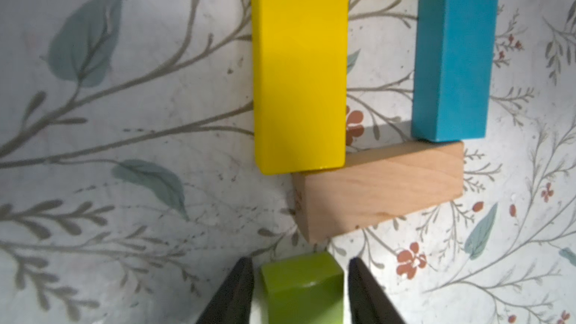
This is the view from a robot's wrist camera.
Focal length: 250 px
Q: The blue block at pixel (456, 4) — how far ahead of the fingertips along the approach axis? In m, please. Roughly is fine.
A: 0.05m
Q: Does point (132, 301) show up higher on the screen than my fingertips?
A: No
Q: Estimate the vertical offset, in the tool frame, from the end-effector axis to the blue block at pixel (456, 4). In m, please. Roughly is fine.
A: Up 0.08m
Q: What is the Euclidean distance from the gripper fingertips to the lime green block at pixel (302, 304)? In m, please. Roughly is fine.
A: 0.01m
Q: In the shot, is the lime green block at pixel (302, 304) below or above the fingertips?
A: Below
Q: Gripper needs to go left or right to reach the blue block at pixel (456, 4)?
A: Right
